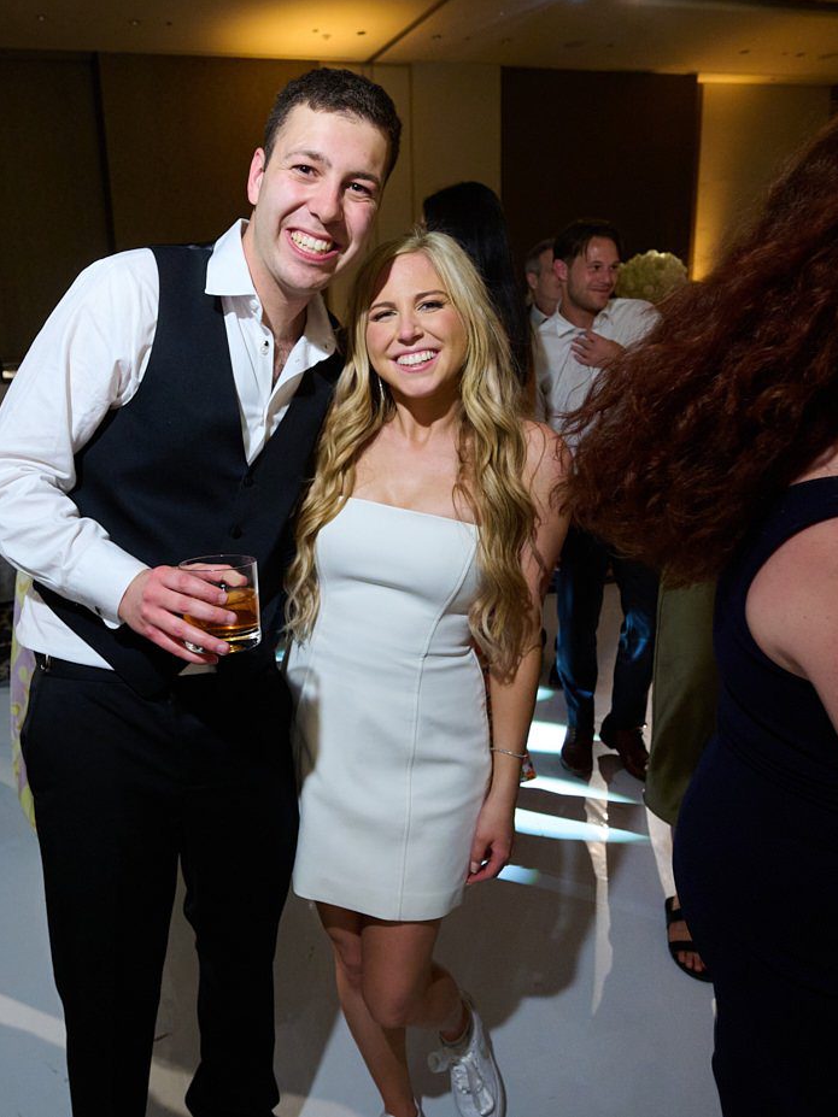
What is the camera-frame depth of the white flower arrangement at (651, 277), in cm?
389.3
